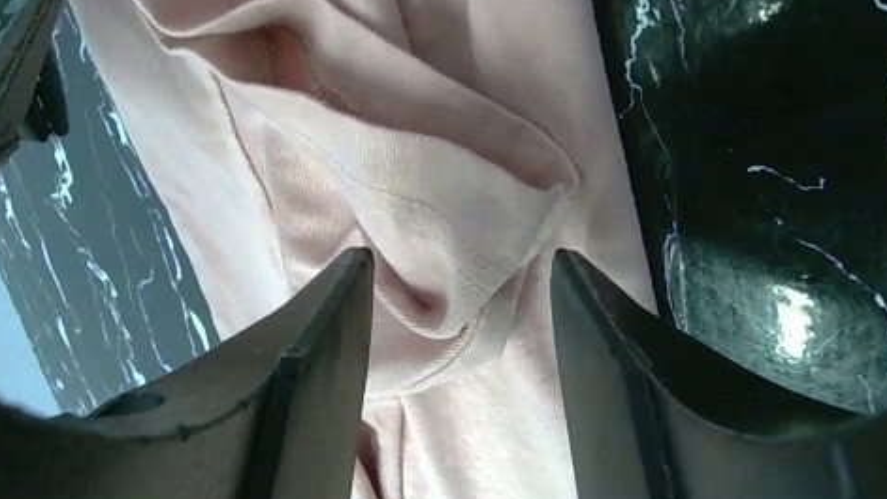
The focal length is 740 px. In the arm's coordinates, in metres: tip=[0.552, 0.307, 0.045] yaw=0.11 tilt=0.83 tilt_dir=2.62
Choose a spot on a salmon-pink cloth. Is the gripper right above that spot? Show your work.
Salmon-pink cloth: pixel (334, 4)
Going straight down, the gripper lands at: (473, 260)
Gap right in the image ≈ -0.038 m
Gap up in the image ≈ 0.047 m
Image right, in the arm's axes = (cos(yaw), sin(yaw)) = (cos(0.11), sin(0.11)) = (0.994, 0.110)
Image up, in the arm's axes = (-sin(yaw), cos(yaw)) = (-0.110, 0.994)
Move = gap right · image right + gap up · image up = -0.038 · (0.994, 0.110) + 0.047 · (-0.110, 0.994) = (-0.043, 0.043) m
New position = tip + move = (0.552, 0.307) + (-0.043, 0.043) = (0.509, 0.350) m
Length of the move = √((-0.043)² + 0.043²) = 0.061 m
Lined up (within 0.02 m)? 0.061 ≥ 0.02, so no
